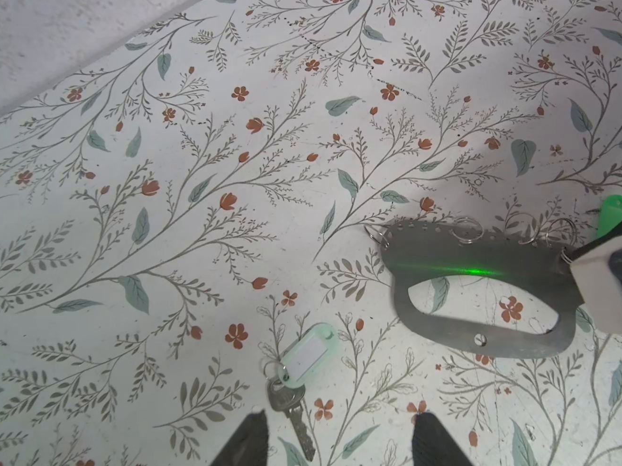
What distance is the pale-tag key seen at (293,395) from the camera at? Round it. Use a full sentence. Relative to the camera, the pale-tag key seen at (293,395) sits at a depth of 21 centimeters.
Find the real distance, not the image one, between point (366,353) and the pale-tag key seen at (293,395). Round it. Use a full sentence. The vector from point (366,353) to the pale-tag key seen at (293,395) has a length of 6 centimeters.
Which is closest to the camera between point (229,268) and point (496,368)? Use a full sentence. When point (229,268) and point (496,368) are compared by distance to the camera, the closer is point (496,368).
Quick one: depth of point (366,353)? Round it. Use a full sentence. From where the picture was taken, point (366,353) is about 22 centimeters away.
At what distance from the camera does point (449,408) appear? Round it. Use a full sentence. The picture puts point (449,408) at a depth of 20 centimeters.
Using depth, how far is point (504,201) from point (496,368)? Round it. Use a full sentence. The direct distance between point (504,201) and point (496,368) works out to 12 centimeters.
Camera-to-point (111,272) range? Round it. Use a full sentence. The distance between the lens and point (111,272) is 27 centimeters.
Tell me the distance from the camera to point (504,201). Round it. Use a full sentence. Point (504,201) sits 24 centimeters from the camera.
